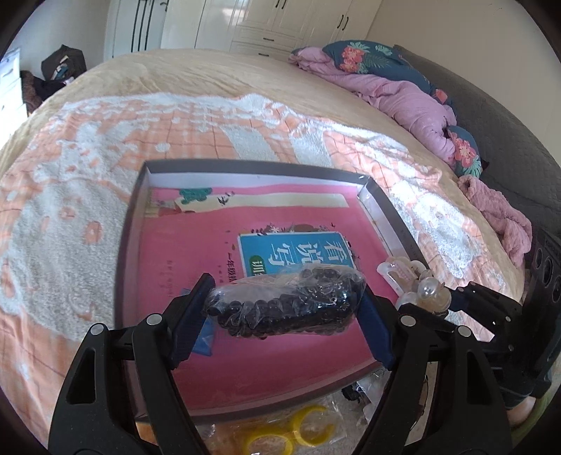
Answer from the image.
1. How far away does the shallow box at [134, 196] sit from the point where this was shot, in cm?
16.1 cm.
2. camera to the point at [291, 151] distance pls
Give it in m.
0.353 m.
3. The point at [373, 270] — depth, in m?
0.233 m.
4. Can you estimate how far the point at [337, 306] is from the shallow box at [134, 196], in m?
0.182 m.
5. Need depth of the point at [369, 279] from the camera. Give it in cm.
22.2 cm.
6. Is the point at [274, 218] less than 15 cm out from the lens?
No.
